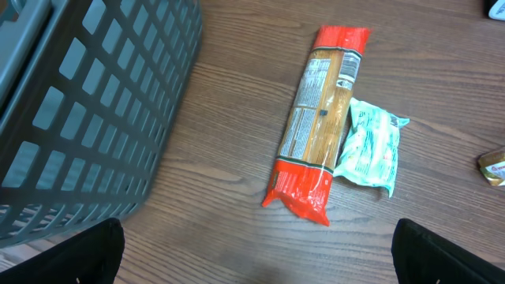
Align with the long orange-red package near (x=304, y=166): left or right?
right
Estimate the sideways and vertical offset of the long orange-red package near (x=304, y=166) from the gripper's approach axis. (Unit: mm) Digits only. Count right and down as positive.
[65, 102]
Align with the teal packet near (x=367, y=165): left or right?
right
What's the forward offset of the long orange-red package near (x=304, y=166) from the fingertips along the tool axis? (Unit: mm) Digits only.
214
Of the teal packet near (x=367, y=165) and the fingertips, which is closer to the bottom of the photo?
the fingertips
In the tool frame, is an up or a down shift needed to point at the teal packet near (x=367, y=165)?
down
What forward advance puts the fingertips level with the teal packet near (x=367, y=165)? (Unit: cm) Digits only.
21.7
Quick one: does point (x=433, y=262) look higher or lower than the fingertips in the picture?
lower
